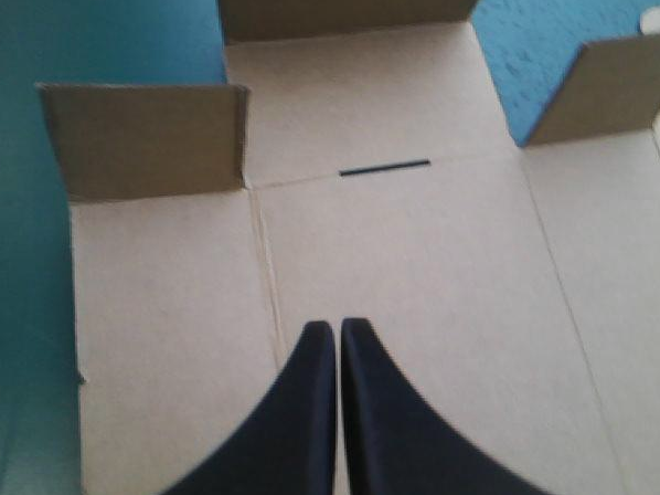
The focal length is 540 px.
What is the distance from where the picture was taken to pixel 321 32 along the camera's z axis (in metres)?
0.376

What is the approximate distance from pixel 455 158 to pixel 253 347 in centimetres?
17.9

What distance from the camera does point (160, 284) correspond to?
12.40 inches

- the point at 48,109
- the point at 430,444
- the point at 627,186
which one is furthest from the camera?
the point at 627,186

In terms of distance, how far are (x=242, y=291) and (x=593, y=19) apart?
0.331 meters

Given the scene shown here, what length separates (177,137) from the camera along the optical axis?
0.290 metres

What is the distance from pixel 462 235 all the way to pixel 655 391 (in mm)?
142

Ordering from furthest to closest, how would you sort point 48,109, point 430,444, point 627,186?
point 627,186 → point 48,109 → point 430,444

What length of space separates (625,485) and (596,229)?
5.93 inches

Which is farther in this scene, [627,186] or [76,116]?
[627,186]

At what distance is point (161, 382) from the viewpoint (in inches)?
11.79

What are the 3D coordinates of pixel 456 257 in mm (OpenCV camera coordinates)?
(79, 6, 341)

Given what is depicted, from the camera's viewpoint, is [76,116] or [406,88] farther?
[406,88]

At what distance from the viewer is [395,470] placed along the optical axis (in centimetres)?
6.7

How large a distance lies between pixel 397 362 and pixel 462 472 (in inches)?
10.05

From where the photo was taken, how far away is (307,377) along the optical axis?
9.2 cm

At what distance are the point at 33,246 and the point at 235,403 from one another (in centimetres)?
14.6

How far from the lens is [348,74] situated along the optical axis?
0.373 m

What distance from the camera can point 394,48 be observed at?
38.6cm

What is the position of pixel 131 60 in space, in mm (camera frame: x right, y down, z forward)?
(-131, -124, 358)

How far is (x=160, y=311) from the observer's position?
31.0 centimetres

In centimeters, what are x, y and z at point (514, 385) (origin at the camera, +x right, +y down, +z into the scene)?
(10.7, 7.9, 32.2)

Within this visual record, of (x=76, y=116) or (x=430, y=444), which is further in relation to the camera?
(x=76, y=116)
